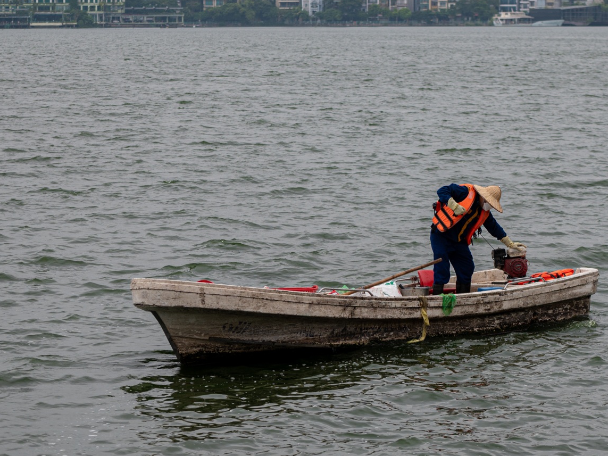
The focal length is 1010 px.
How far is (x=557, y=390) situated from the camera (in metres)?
11.6

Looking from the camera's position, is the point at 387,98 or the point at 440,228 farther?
the point at 387,98

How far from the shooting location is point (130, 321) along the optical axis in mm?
14252

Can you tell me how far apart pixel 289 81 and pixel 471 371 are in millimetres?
51566

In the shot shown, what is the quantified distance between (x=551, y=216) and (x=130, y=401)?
1270cm

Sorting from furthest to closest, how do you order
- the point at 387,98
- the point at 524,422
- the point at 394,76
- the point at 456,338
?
the point at 394,76 > the point at 387,98 > the point at 456,338 > the point at 524,422

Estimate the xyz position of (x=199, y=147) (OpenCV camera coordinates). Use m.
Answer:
(-3.24, -2.51, 31.86)

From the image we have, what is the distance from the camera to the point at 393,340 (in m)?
13.0

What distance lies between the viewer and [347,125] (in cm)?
3856

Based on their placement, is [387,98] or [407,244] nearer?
[407,244]

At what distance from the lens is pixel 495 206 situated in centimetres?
1301

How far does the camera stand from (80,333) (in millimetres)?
13660

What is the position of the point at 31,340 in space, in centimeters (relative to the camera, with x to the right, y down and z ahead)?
(-349, 145, 1333)

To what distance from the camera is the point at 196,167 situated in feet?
91.3

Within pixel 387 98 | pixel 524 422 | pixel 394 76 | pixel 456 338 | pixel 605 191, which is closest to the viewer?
pixel 524 422

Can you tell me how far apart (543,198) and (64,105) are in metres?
27.8

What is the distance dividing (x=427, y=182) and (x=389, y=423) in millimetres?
15521

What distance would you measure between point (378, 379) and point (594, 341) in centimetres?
333

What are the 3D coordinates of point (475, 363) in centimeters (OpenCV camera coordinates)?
(214, 169, 1256)

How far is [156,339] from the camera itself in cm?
1345

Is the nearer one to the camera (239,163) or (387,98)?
(239,163)

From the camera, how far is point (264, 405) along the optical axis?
1116cm

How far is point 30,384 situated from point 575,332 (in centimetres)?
713
